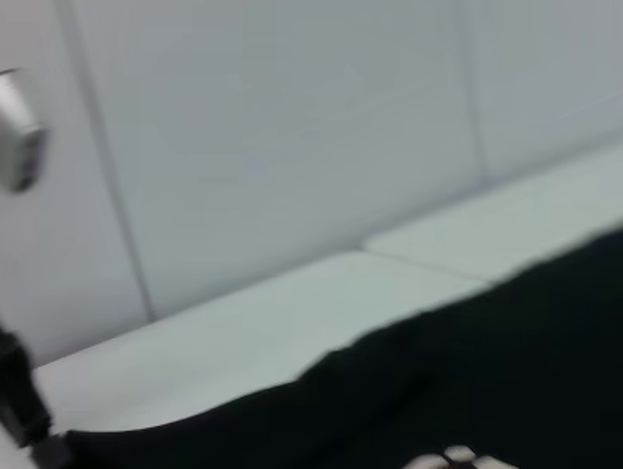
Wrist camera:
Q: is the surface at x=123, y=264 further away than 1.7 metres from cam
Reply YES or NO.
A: NO
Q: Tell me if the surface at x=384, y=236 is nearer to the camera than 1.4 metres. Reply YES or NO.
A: YES
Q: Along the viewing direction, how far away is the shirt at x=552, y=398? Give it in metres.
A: 0.541 metres
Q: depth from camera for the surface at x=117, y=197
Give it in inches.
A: 33.3 inches
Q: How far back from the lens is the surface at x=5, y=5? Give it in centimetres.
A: 78.5 centimetres
